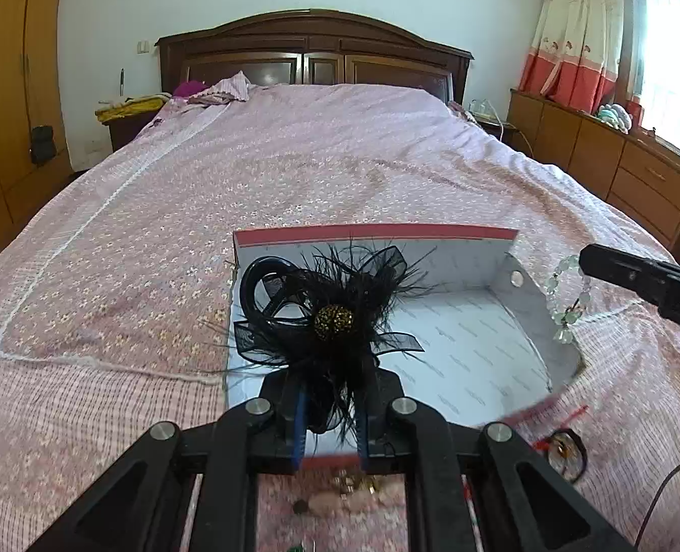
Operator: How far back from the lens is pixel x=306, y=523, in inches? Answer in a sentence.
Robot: The distance between the lens and pixel x=306, y=523 is 5.8 in.
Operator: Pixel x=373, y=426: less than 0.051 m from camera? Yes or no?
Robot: No.
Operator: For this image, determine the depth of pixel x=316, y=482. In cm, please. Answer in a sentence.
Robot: Pixel x=316, y=482 has a depth from the camera of 17.1 cm.
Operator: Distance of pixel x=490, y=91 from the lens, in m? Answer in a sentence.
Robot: Along the camera's viewing axis, pixel x=490, y=91 is 1.872 m out.
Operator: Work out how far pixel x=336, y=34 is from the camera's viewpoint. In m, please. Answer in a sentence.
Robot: The depth of pixel x=336, y=34 is 1.482 m.
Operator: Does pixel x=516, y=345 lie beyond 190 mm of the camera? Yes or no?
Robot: Yes.
